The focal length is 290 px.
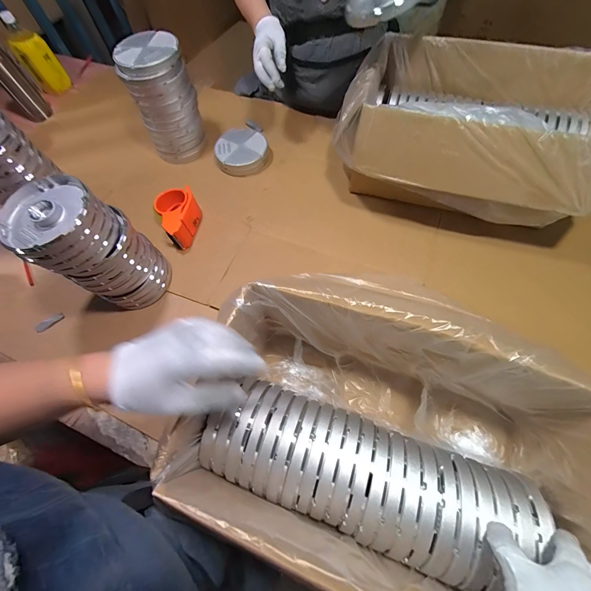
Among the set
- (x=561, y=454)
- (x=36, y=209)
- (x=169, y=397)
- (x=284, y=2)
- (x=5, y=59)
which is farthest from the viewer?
(x=5, y=59)

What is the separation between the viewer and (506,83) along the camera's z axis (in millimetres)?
615

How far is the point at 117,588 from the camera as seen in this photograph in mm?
170

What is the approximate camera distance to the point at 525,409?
0.407 m

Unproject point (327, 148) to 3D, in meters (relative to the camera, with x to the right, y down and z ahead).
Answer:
(0.084, -0.382, 0.757)

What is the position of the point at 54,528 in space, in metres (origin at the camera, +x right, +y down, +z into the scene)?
(-0.149, 0.144, 0.180)

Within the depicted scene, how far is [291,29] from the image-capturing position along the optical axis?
27.26 inches

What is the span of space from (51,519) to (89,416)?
41.8 centimetres

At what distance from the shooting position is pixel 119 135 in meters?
0.820

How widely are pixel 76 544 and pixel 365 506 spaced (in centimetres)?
29.1

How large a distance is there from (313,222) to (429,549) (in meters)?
0.574

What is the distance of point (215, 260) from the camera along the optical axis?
0.635 m

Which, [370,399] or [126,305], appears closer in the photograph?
[370,399]

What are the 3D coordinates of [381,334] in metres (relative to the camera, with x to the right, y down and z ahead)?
(0.115, 0.052, 0.391)

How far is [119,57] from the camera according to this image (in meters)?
0.562

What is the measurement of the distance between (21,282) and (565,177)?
1.061m

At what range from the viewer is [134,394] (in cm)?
25.6

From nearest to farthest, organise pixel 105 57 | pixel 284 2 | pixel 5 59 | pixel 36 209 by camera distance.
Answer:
1. pixel 36 209
2. pixel 284 2
3. pixel 5 59
4. pixel 105 57

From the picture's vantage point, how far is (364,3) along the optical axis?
51.7cm

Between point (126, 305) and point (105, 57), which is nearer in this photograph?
point (126, 305)

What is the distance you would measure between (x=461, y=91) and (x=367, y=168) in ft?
1.063

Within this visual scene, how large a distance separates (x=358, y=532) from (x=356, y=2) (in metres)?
0.824
